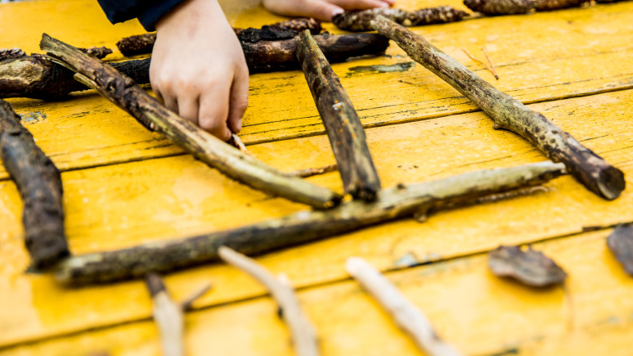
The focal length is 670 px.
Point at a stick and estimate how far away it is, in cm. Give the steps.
Position in the image: (304, 227)
Edges: (59, 280), (562, 169)
Apparent span = √((562 − 59)² + (280 − 169)²) = 515 px
Actual span ≈ 29.0 cm
Depth = focal length × actual span ÷ apparent span = 670 × 29.0 ÷ 515 = 37.7 cm
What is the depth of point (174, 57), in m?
0.443
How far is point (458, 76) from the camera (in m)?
0.517
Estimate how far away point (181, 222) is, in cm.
39.4
